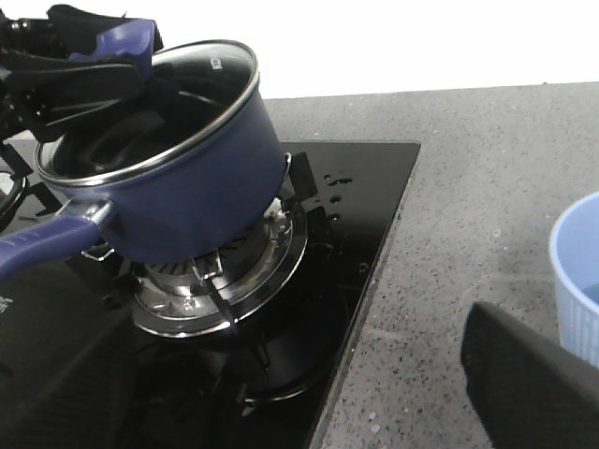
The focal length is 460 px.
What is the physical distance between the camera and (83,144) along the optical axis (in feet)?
1.01

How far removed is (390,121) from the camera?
500 millimetres

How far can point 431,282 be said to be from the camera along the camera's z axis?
334 millimetres

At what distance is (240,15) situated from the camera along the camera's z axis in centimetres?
54.6

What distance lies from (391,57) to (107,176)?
36.4cm

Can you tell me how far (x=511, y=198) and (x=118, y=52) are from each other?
306 mm

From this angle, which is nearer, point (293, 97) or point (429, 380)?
point (429, 380)

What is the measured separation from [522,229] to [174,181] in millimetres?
254

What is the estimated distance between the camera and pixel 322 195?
1.419ft

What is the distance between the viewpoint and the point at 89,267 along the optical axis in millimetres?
385

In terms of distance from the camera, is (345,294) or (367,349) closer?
(367,349)

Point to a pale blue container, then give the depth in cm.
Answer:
(580, 271), 23.7 cm

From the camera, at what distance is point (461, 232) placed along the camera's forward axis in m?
0.36

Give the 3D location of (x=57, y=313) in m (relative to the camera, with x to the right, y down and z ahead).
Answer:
(-0.221, 0.089, 0.417)

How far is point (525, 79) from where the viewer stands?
47.5 centimetres

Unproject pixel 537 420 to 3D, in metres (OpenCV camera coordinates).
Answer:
(0.038, 0.034, 0.076)

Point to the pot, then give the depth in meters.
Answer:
(188, 196), 0.275 meters

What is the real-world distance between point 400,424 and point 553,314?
11.9cm

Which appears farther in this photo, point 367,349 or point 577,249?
point 367,349
